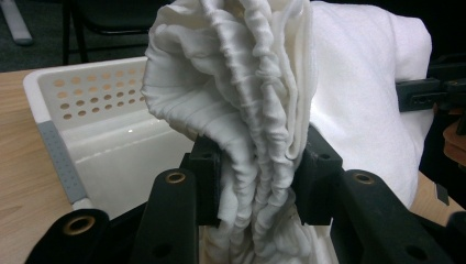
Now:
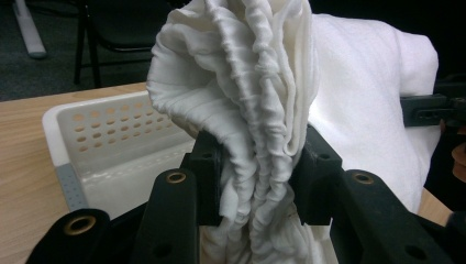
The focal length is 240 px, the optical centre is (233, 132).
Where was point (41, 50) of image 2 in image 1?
[27, 36]
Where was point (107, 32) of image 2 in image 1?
[93, 14]
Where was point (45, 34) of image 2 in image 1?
[30, 20]
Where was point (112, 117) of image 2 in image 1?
[95, 84]
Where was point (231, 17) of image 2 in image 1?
moved
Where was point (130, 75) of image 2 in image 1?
hidden
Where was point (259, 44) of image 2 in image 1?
moved
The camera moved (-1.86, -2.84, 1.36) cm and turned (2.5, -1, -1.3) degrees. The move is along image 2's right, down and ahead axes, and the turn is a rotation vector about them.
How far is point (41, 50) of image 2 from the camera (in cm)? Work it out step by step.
Match in image 1: (27, 36)
Lens distortion: small
Without the rotation = (27, 36) rotated by (-2.5, 1, 1.3) degrees = (39, 45)
Shift in y = 45 − 50 = -5 px, too small to triangulate
Estimated depth ≈ 119.1 cm
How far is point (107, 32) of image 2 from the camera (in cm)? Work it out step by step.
Match in image 1: (93, 14)
Lens distortion: small
Without the rotation = (93, 14) rotated by (-2.5, 1, 1.3) degrees = (104, 25)
Shift in y = 25 − 32 = -7 px, too small to triangulate
Estimated depth ≈ 77.2 cm
